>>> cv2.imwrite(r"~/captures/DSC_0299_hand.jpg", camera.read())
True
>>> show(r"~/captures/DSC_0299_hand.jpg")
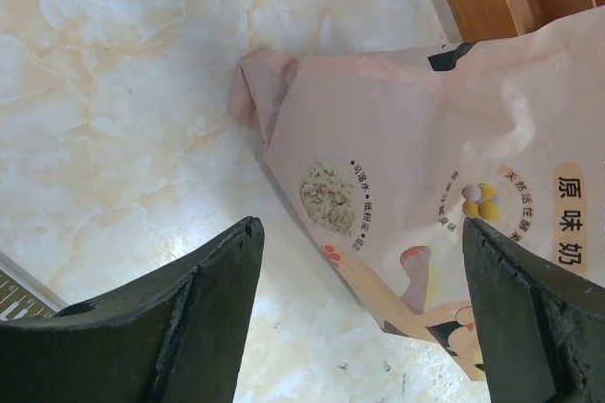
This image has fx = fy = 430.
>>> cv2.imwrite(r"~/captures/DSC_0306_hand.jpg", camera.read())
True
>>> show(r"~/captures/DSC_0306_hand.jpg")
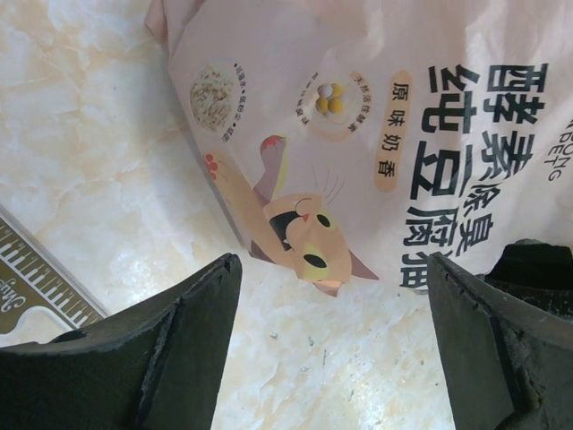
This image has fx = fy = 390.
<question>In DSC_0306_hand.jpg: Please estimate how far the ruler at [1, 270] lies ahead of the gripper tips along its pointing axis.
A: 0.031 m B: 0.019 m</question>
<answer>A</answer>
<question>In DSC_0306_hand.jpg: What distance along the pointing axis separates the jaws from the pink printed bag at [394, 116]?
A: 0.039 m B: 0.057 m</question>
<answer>B</answer>
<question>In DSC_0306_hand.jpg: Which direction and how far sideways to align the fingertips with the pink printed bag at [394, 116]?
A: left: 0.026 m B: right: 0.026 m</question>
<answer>B</answer>
